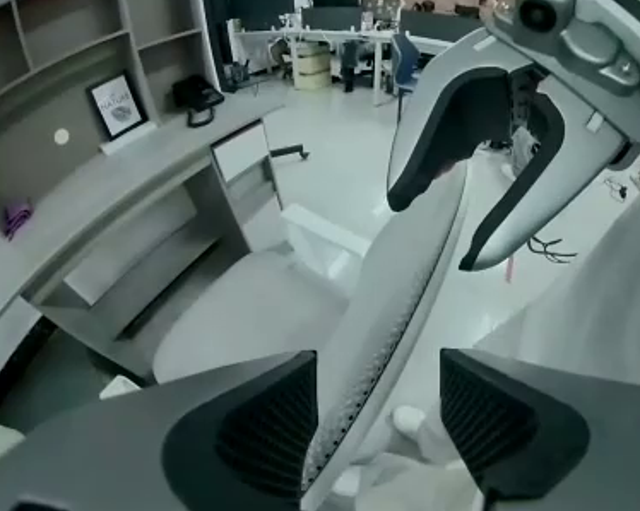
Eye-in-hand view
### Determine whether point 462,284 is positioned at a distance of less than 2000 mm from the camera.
yes

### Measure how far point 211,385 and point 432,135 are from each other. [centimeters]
about 12.9 cm

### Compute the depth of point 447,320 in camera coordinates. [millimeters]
about 991 mm

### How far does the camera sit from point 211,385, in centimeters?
about 6.5 cm

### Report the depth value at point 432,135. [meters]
about 0.107 m

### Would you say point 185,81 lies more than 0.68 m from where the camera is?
yes

